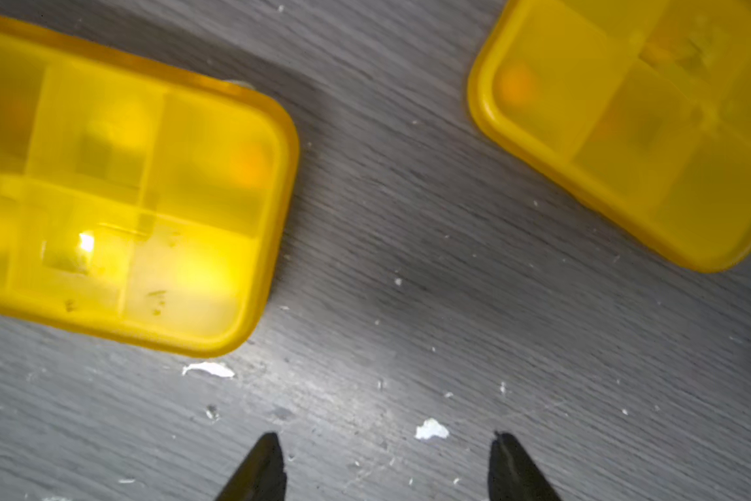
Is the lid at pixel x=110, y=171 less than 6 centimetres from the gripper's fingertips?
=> No
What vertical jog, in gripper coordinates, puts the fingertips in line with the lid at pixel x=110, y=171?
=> Up 4.5 centimetres
